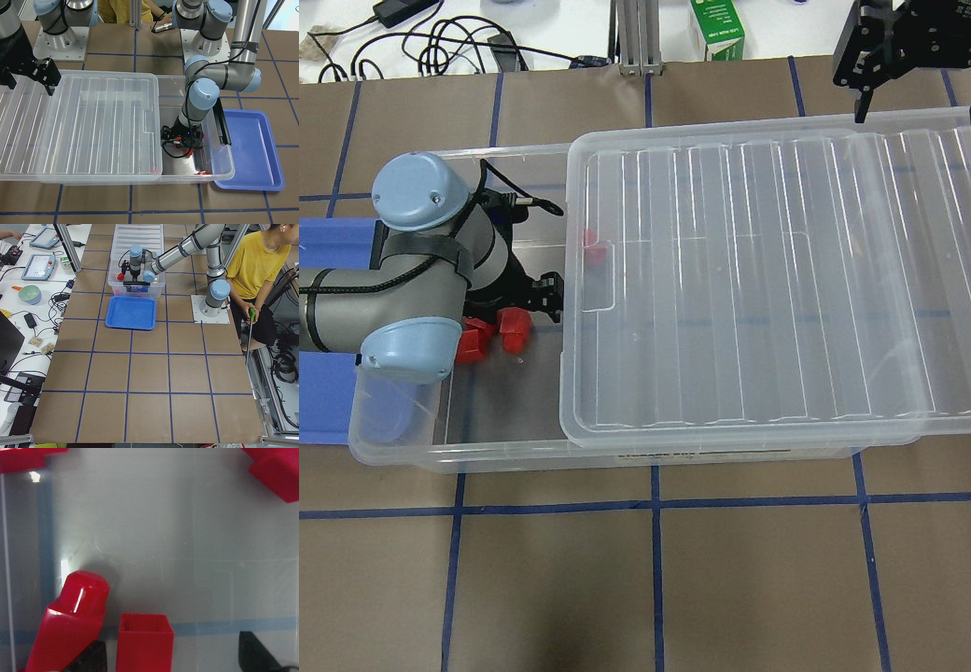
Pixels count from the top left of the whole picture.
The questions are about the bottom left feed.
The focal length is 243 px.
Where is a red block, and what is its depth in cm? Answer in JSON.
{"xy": [143, 646], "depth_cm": 13.4}
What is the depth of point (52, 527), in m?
0.164
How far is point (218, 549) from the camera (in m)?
0.177
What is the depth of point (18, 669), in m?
0.163
